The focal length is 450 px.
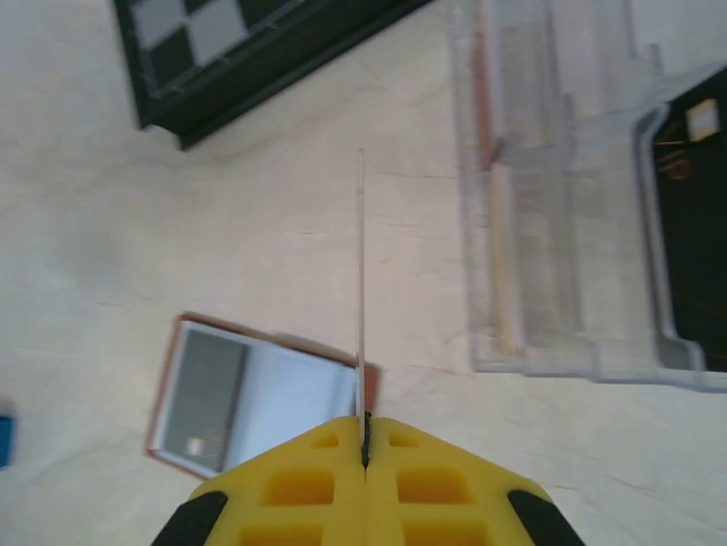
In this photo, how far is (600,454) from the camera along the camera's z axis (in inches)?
8.61

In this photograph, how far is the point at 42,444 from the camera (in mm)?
369

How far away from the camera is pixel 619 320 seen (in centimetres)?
22.2

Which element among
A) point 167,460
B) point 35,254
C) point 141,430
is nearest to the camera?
point 167,460

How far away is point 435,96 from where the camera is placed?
273 mm

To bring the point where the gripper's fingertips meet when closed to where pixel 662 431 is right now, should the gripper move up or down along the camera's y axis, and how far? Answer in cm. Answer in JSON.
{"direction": "down", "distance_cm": 4.0}

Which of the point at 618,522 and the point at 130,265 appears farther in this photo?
the point at 130,265

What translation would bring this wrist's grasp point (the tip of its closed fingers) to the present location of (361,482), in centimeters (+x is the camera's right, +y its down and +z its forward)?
(-0.1, -0.5, -2.8)

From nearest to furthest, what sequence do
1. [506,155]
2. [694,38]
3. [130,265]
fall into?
[506,155] < [694,38] < [130,265]

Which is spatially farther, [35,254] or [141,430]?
[35,254]

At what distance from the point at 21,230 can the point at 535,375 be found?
456 millimetres

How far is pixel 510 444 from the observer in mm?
235

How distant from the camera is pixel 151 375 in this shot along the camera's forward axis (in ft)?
1.092

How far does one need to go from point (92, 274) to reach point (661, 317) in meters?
0.392

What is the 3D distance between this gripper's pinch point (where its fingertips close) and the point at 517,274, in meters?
0.122

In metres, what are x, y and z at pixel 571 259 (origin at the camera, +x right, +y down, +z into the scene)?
(0.112, -0.008, 0.233)

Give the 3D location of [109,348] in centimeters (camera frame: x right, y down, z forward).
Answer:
(-19.8, 5.9, 35.3)

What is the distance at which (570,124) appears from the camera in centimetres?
24.0

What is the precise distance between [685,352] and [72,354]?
41.3cm

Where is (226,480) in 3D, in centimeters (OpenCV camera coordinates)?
(-1.9, 3.0, 6.6)

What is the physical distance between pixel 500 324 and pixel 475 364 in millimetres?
62

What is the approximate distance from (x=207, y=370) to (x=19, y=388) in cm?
21.7

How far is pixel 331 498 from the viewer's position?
0.068 metres

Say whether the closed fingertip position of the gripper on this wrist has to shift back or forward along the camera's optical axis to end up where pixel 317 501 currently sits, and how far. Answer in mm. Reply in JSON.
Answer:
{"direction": "back", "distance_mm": 22}

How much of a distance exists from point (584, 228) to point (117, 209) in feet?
1.137

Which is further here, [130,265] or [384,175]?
[130,265]

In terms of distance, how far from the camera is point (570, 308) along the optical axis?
23.1 centimetres
